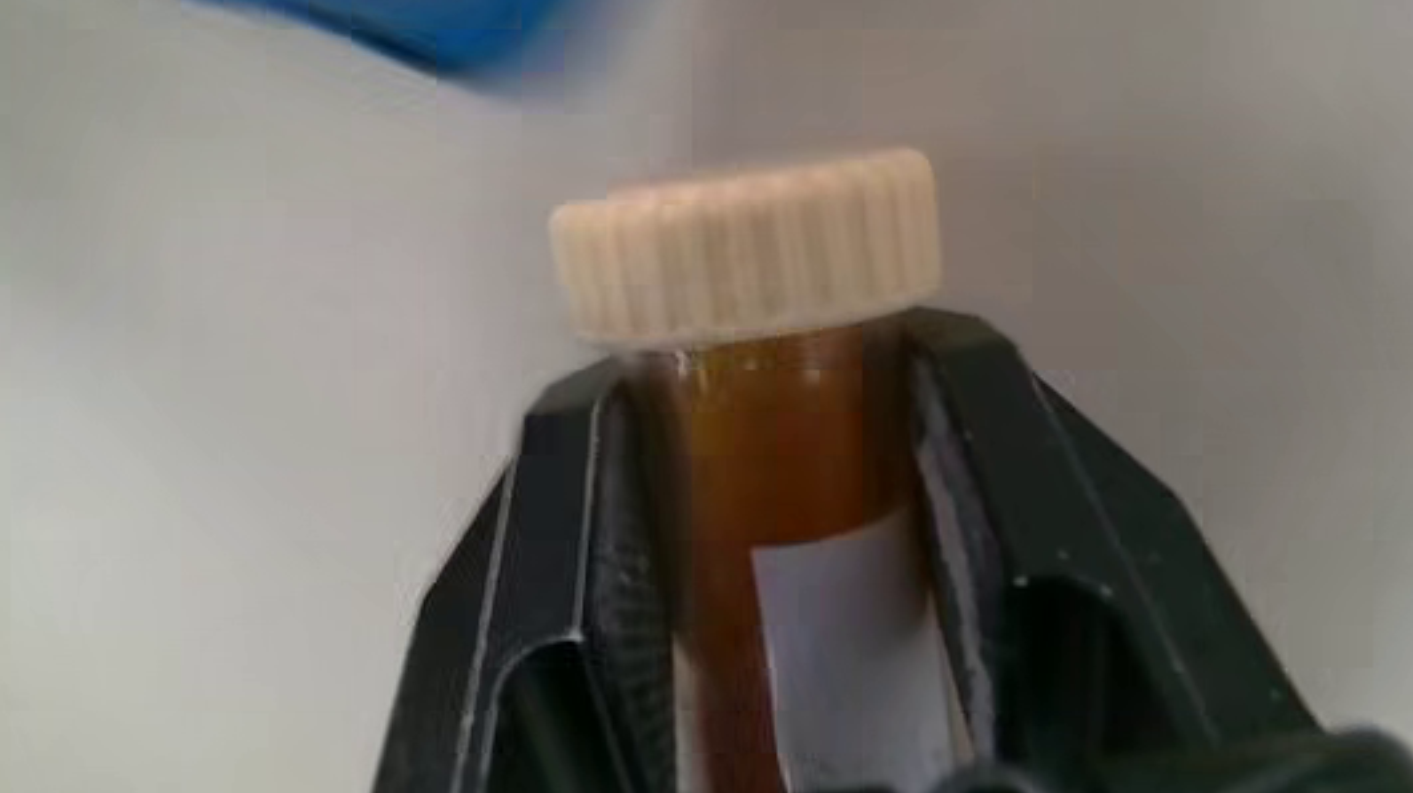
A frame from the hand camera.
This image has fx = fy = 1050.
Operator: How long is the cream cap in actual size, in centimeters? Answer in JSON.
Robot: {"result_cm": 3.1}
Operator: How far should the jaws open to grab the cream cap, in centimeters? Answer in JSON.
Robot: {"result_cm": 1.4}
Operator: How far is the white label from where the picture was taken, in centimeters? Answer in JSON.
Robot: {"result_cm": 8.7}
